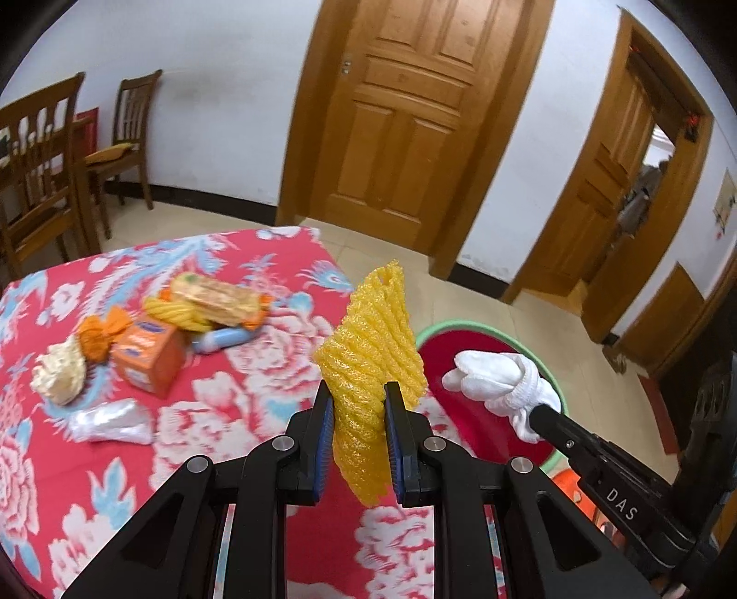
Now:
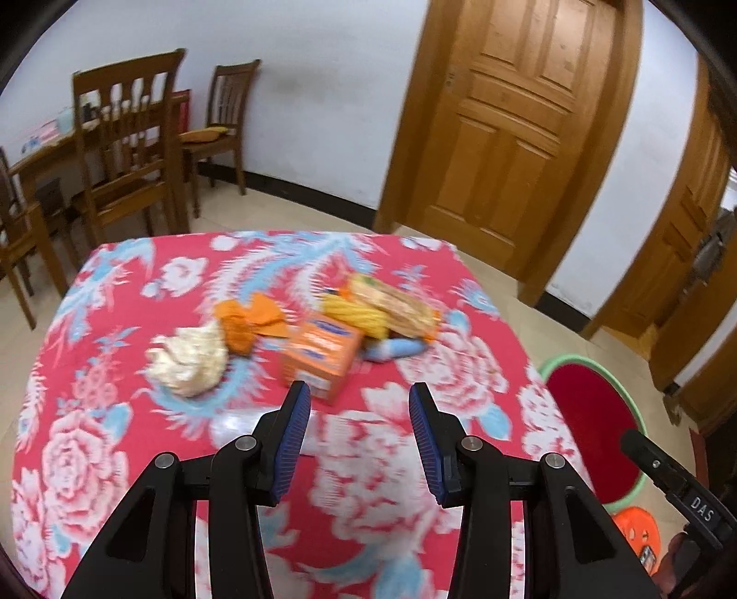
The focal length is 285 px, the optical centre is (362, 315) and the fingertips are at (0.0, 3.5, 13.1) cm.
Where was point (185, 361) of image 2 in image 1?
[53, 373]
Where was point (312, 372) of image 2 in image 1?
[134, 369]
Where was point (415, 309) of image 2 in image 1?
[235, 298]
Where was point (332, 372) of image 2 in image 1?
[146, 366]
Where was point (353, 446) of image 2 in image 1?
[182, 434]
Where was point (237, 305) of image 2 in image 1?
[97, 319]
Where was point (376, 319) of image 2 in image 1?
[182, 313]
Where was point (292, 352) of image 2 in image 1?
[119, 353]
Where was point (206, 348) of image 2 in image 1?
[68, 360]
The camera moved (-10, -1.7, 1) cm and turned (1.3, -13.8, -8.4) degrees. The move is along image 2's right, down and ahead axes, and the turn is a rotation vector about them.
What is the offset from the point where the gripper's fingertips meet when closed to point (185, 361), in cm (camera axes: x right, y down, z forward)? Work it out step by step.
In image 1: (53, 373)
Lens distortion: too large to triangulate
Depth ~ 17.4 cm
Right of the camera ~ -12.7 cm
Down from the camera ~ 3.3 cm
Offset = (right, down, depth) - fingertips = (-12.7, 3.3, 17.4) - (0.0, 3.5, 13.1) = (-12.7, -0.2, 4.3) cm
Between the fingers? no
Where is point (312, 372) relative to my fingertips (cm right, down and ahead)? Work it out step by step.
In image 1: (134, 369)
Lens distortion: too large to triangulate
Depth ~ 18.8 cm
Right of the camera ~ -3.4 cm
Down from the camera ~ 3.9 cm
Offset = (right, down, depth) - fingertips = (-3.4, 3.9, 18.8) - (0.0, 3.5, 13.1) = (-3.4, 0.4, 5.7) cm
Between the fingers? no
